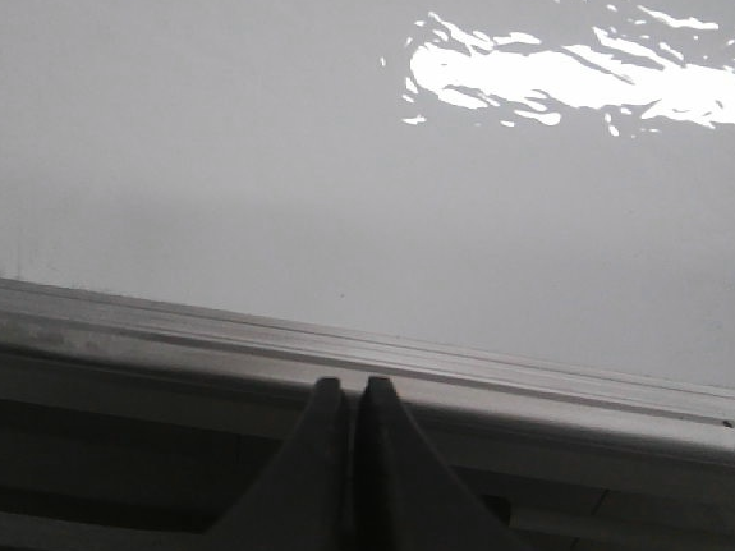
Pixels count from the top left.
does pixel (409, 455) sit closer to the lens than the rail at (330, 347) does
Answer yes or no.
Yes
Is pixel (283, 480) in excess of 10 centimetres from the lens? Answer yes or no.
No
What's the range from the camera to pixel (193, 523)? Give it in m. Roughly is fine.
About 0.21 metres
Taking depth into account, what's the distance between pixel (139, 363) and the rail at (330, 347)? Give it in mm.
About 54 millimetres
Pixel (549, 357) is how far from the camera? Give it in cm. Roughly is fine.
About 19 centimetres
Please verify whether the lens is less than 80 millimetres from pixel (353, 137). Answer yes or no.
No
